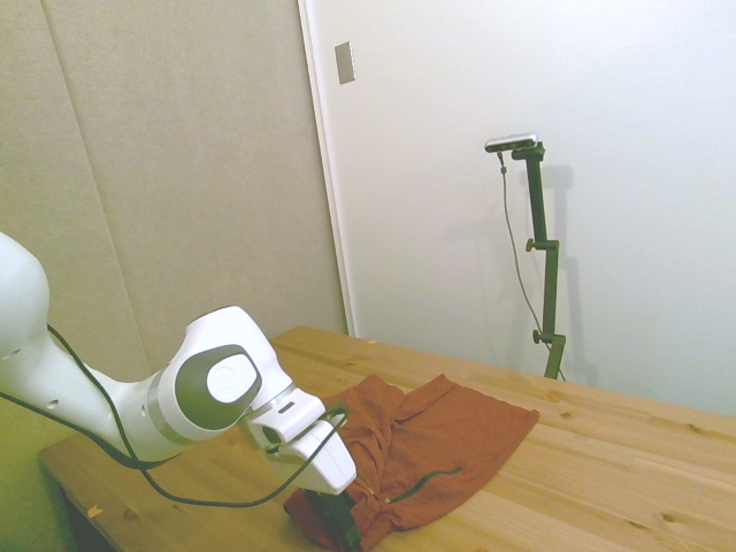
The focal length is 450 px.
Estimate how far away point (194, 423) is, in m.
0.452
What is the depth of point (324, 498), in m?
0.558
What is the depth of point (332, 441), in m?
0.514
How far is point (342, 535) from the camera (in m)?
0.569
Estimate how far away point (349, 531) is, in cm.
57.2
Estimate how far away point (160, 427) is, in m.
0.465
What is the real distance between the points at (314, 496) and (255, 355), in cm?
20.6
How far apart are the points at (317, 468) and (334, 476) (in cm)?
2.1
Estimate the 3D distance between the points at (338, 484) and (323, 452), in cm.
3.8
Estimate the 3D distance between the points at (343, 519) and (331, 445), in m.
0.130
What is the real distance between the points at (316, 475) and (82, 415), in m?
0.259
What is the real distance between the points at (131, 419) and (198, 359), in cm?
10.0
